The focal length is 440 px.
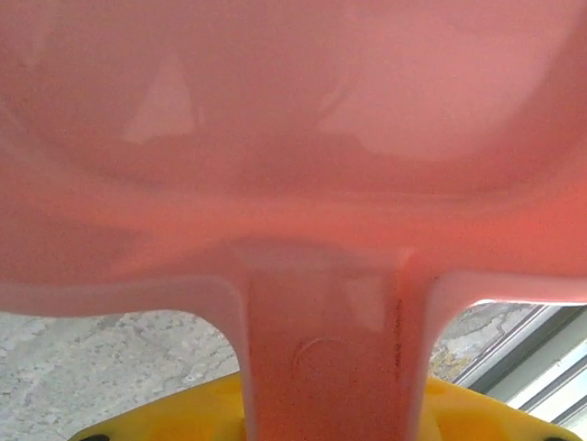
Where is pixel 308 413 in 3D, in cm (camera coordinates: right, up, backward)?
(0.2, -2.7, -6.1)

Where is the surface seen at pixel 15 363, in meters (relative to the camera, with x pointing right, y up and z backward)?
(-0.083, -0.043, -0.135)

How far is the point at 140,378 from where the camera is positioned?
14.7 centimetres

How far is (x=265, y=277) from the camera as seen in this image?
58 millimetres

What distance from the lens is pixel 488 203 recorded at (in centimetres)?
7.7

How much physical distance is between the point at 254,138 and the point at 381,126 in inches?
0.93

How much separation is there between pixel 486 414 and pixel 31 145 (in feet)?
0.29

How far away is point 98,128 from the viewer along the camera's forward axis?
8.1 cm

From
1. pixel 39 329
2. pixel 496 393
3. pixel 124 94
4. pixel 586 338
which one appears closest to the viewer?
pixel 124 94

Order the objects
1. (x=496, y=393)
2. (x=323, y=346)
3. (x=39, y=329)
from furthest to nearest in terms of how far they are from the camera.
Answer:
(x=496, y=393), (x=39, y=329), (x=323, y=346)

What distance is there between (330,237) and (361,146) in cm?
2.4

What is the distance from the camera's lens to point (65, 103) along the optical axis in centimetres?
8.0

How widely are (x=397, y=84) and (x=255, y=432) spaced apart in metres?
0.06

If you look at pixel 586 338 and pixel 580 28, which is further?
pixel 586 338

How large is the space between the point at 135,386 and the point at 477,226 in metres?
0.13

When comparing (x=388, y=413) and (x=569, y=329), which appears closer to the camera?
(x=388, y=413)

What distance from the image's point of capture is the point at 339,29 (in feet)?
0.26

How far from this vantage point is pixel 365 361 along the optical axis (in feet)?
0.19

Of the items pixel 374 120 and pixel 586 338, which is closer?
pixel 374 120

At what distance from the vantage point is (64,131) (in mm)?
81

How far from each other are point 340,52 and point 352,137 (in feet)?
0.05

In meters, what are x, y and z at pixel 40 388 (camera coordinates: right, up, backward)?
(-0.080, -0.054, -0.142)

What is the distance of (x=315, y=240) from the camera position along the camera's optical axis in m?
0.06
